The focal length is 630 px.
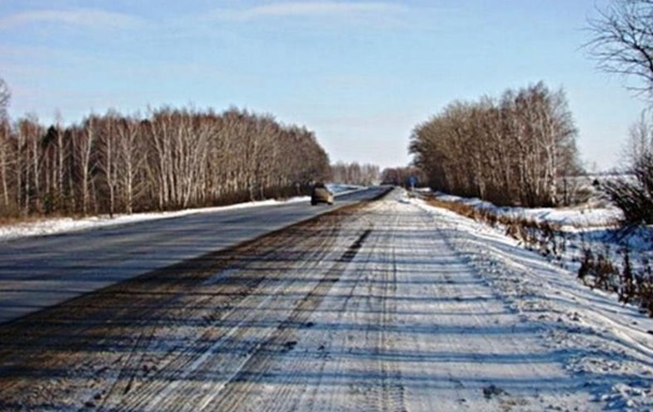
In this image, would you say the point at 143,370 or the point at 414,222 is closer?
the point at 143,370

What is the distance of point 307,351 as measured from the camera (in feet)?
20.1

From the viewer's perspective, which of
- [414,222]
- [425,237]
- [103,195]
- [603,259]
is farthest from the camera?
[103,195]

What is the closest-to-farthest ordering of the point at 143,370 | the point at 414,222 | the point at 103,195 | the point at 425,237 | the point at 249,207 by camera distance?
the point at 143,370, the point at 425,237, the point at 414,222, the point at 249,207, the point at 103,195

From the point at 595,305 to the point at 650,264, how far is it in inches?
347

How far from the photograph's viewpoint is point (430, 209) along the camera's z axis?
41.3 meters

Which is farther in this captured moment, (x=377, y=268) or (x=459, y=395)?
(x=377, y=268)

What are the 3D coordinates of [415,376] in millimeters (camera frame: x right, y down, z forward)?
(766, 1458, 5414)

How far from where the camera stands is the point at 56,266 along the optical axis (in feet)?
39.9

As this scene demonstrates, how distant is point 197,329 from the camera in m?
6.96

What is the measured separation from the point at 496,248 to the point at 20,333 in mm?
12331

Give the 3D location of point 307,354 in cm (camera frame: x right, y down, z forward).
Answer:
(-18, 142, 604)

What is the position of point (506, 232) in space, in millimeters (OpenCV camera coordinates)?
(7014, 1041, 24578)

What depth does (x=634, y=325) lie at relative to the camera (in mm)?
8227

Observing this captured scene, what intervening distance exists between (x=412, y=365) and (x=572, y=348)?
167cm

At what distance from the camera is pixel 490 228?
26.4 m

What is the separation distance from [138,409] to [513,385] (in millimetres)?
2929

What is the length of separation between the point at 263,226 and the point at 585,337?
56.8ft

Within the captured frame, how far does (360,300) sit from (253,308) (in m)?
1.57

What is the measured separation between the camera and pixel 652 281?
39.6 ft

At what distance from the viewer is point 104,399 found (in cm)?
477

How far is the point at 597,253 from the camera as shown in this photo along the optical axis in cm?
1898

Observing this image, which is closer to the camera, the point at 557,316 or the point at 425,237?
the point at 557,316
